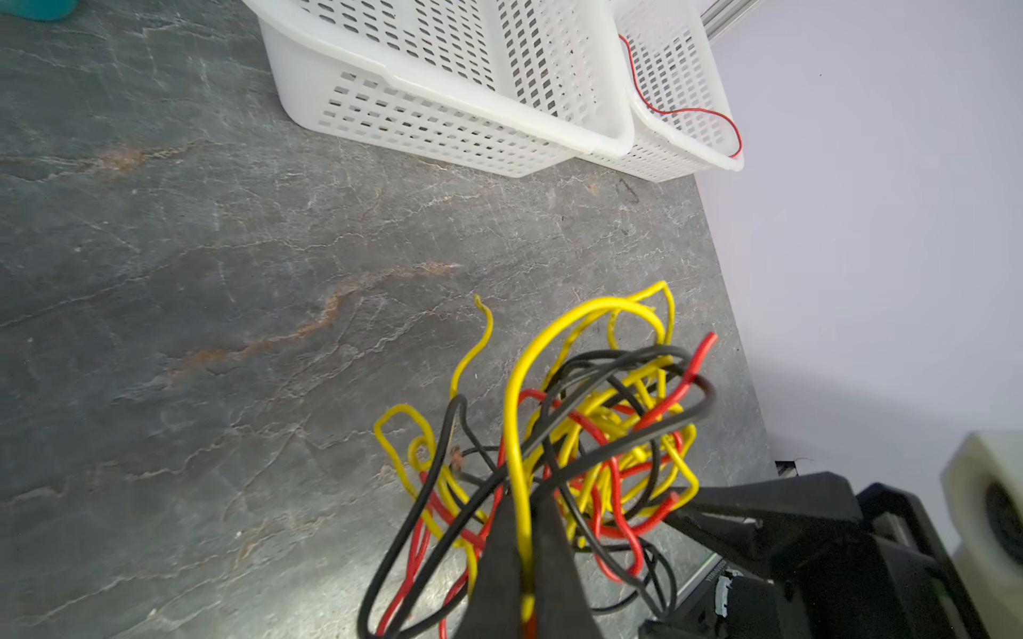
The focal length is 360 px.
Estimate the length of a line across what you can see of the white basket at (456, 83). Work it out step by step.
Actual size ≈ 23.8 cm
Edges: (277, 88), (618, 88)
Apparent size = 618 − 277 = 341 px
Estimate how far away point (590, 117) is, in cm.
30.0
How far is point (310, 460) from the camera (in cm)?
19.3
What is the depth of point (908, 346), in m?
0.49
